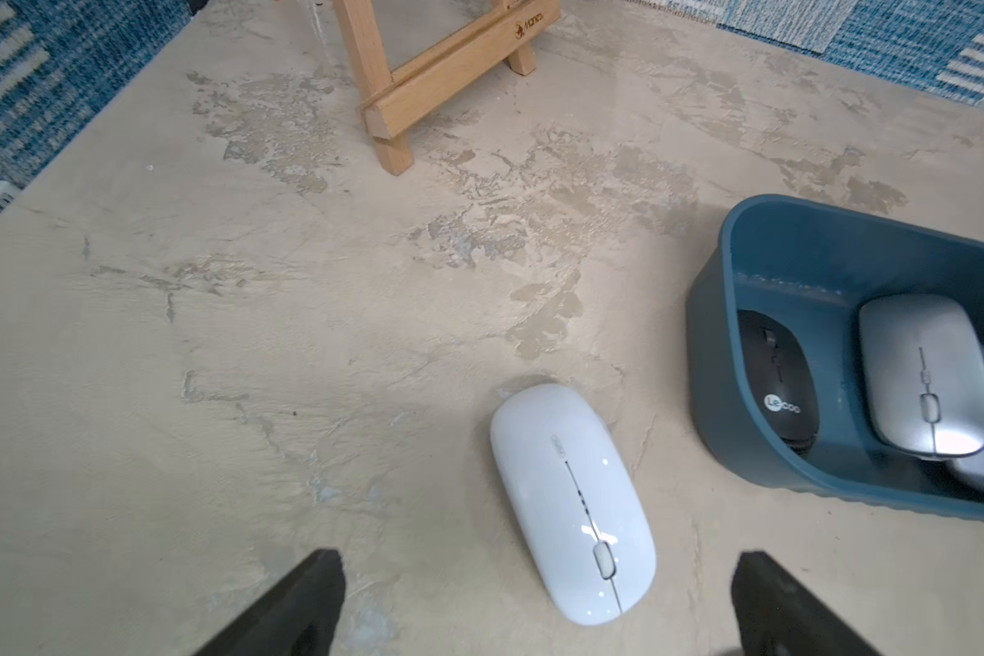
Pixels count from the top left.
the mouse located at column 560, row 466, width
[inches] 2.2 in
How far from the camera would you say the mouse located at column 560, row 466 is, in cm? 19.5 cm
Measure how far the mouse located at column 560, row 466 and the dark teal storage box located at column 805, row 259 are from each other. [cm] 21.9 cm
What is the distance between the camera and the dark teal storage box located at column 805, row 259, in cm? 28.0 cm
